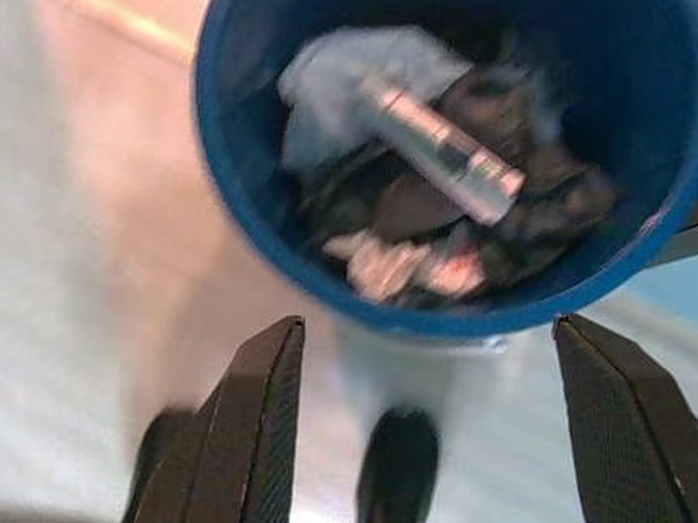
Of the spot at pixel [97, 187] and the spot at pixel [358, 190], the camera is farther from the spot at pixel [97, 187].
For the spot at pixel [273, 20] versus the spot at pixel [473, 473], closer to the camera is the spot at pixel [273, 20].
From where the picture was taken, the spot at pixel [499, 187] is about 16.5 inches away.
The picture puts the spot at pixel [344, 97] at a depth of 18.8 inches.
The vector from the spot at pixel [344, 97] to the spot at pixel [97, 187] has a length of 12.2 inches.
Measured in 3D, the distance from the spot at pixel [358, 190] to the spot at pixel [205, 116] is 6.3 inches.
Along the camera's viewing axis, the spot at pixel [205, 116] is 14.1 inches out.
